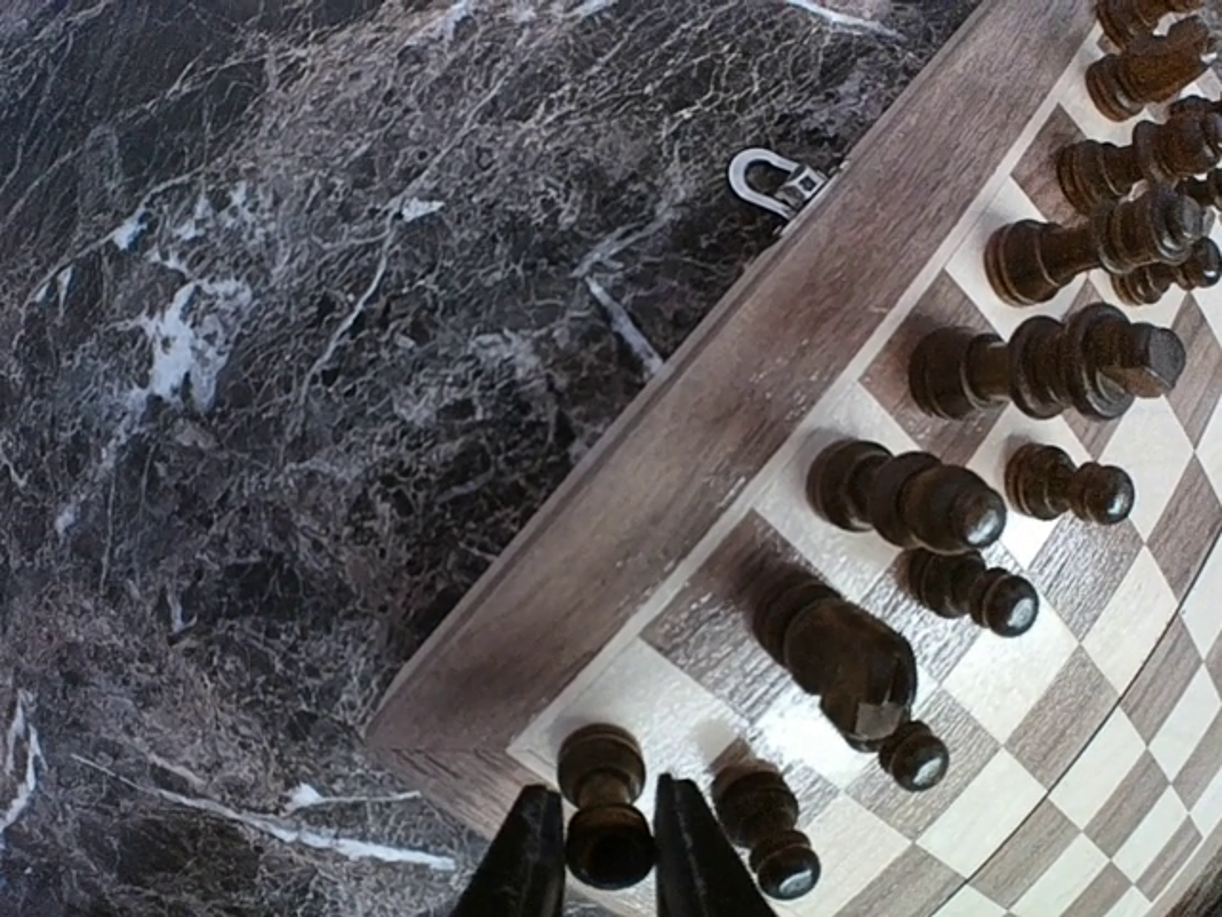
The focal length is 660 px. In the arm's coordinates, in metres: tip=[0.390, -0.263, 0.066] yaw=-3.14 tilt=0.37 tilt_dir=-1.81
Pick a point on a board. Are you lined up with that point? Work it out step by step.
Board: pixel (1075, 803)
Where the gripper would land: (610, 808)
Gap right in the image ≈ 0.129 m
Gap up in the image ≈ -0.044 m
Image right, in the arm's axes = (cos(yaw), sin(yaw)) = (cos(-3.14), sin(-3.14)) = (-1.000, -0.002)
Image up, in the arm's axes = (-sin(yaw), cos(yaw)) = (0.002, -1.000)
Move = gap right · image right + gap up · image up = 0.129 · (-1.000, -0.002) + (-0.044) · (0.002, -1.000) = (-0.129, 0.044) m
Target = tip + move = (0.390, -0.263) + (-0.129, 0.044) = (0.261, -0.219) m
Length of the move = √((-0.129)² + 0.044²) = 0.136 m
Lined up (within 0.02 m)? 0.136 ≥ 0.02, so no
